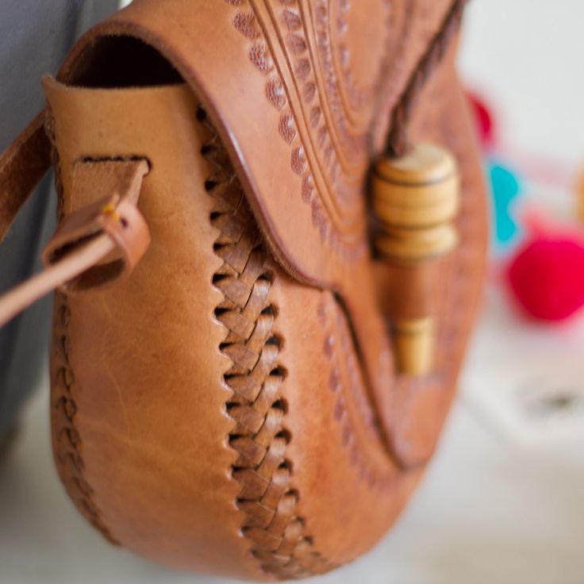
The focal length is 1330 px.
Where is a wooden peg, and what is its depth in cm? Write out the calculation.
Position in the image: (414, 245)
Opposite edges: (409, 374), (419, 144)
Size in the image = sqrt((419 - 409)^2 + (374 - 144)^2) = 230 px
True size ≈ 6.2 cm
Distance = focal length * true size / size in the image = 1330 * 6.2 / 230 = 35.9 cm
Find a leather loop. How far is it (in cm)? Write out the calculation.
Position in the image: (100, 217)
Opposite edges: (84, 289), (117, 160)
Size in the image = sqrt((117 - 84)^2 + (289 - 160)^2) = 133 px
True size ≈ 2.7 cm
Distance = focal length * true size / size in the image = 1330 * 2.7 / 133 = 27.0 cm
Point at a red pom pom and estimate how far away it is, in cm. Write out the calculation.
Position in the image: (482, 120)
Opposite edges: (473, 93), (490, 146)
Size in the image = sqrt((490 - 473)^2 + (146 - 93)^2) = 56 px
True size ≈ 2.5 cm
Distance = focal length * true size / size in the image = 1330 * 2.5 / 56 = 59.4 cm
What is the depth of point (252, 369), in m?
0.30
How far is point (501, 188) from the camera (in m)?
0.54
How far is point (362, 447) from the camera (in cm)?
34.1
